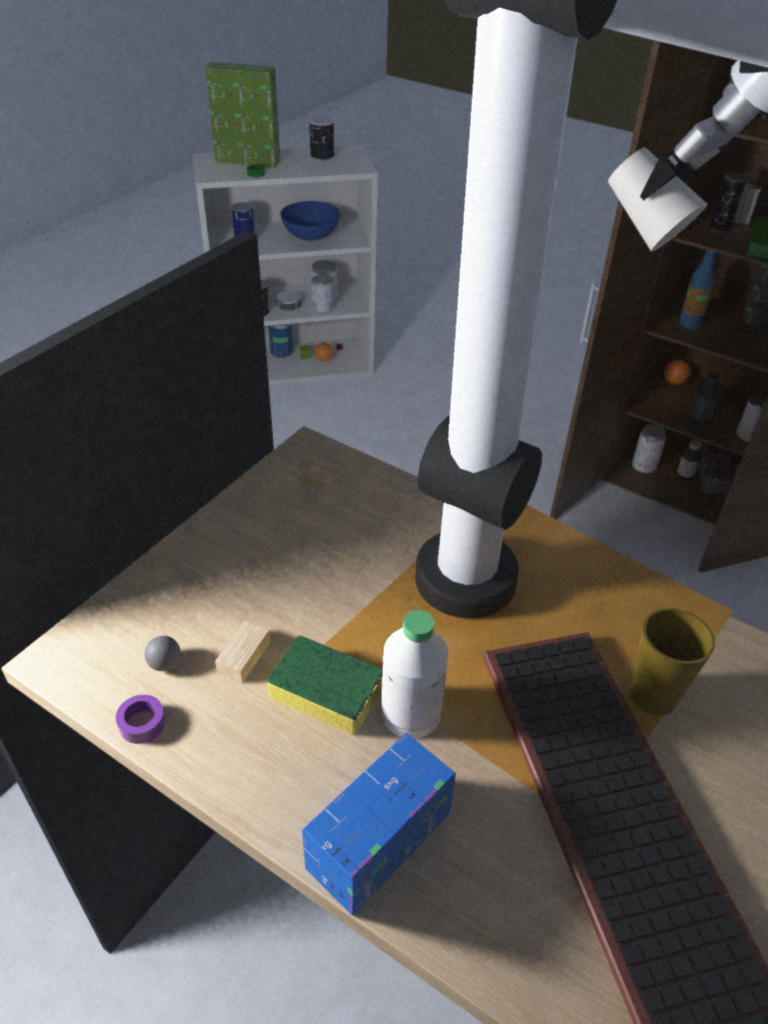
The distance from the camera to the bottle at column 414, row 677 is 832 millimeters.
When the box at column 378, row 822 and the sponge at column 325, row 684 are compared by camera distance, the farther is the sponge.
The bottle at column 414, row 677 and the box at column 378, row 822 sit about 142 millimeters from each other.
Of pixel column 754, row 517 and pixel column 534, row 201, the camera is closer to pixel column 534, row 201.
